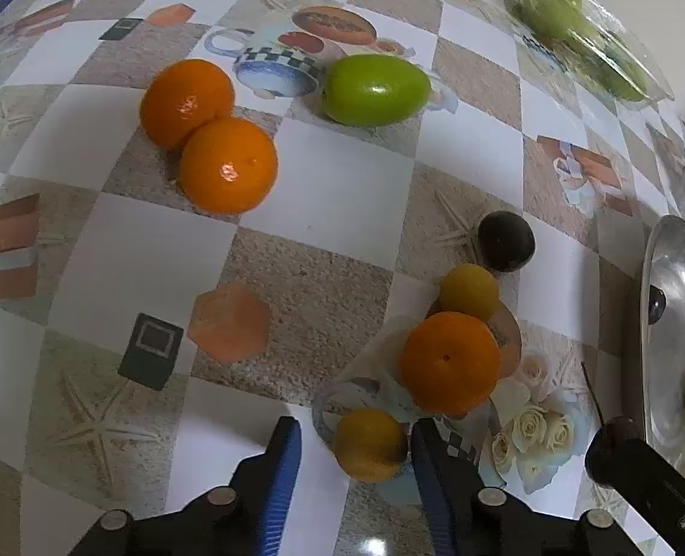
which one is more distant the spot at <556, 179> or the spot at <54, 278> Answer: The spot at <556, 179>.
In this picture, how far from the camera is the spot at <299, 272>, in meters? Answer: About 0.140 meters.
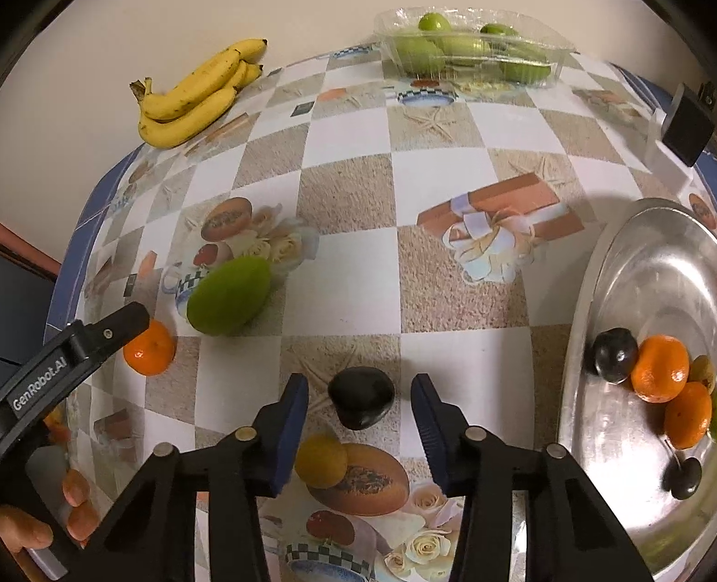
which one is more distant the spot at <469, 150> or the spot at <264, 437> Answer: The spot at <469, 150>.
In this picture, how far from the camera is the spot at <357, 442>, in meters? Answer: About 0.121 meters.
